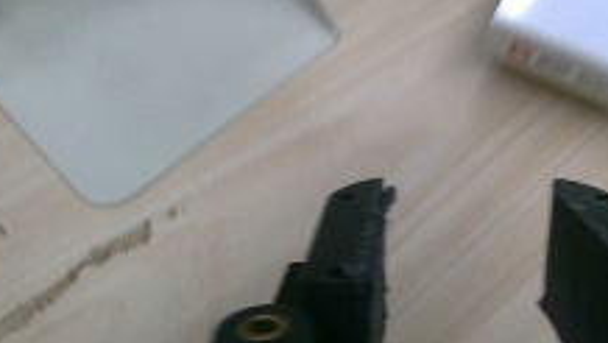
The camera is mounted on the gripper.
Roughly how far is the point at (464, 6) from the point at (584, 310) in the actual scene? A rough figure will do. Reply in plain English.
The Euclidean distance from the point at (464, 6) to the point at (584, 310) measures 13 cm.

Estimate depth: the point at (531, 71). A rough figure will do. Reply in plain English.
The camera is separated from the point at (531, 71) by 16 cm.

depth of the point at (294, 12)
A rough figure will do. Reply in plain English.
From where the picture was taken, the point at (294, 12) is about 19 cm away.

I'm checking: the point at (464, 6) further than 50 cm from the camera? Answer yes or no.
No

